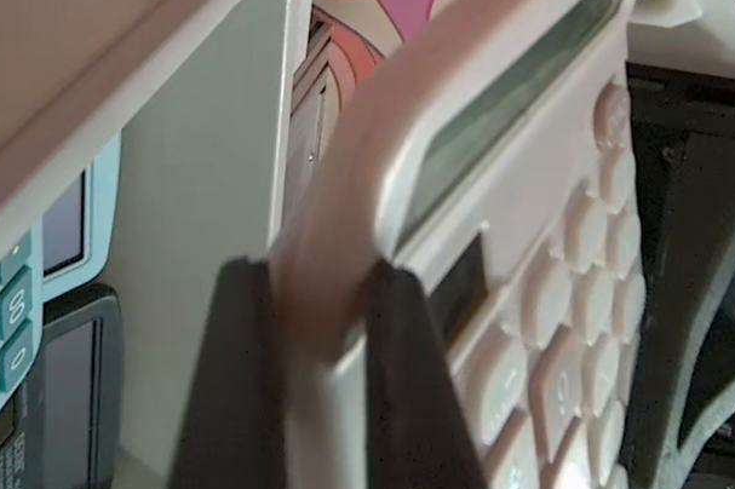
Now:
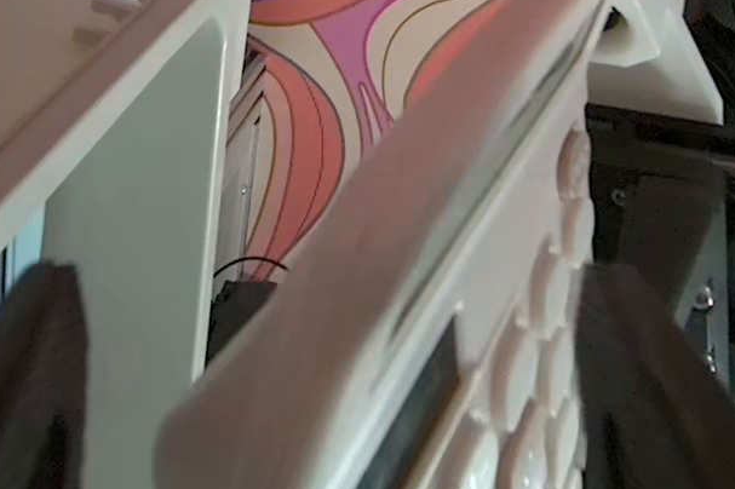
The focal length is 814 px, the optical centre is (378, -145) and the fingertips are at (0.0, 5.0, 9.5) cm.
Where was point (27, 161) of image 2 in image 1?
[99, 92]
